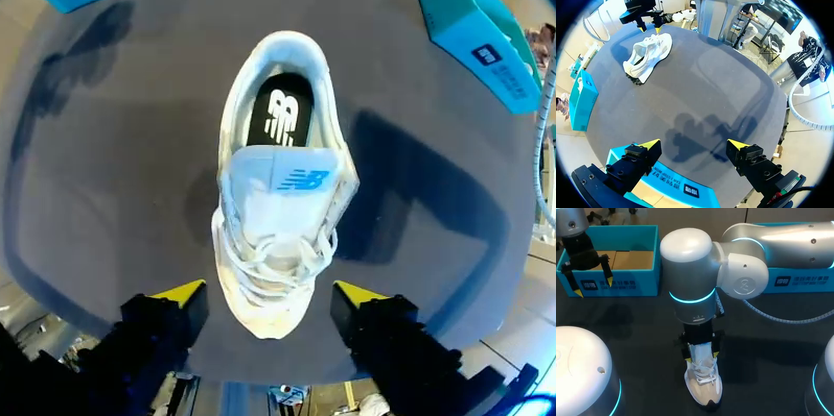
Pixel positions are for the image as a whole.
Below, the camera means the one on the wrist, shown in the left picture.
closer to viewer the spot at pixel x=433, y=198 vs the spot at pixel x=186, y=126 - The spot at pixel x=186, y=126
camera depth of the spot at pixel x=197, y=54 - 21 cm
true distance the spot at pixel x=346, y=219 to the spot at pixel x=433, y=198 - 15 cm
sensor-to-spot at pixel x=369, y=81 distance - 24 cm
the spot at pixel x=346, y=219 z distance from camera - 26 cm
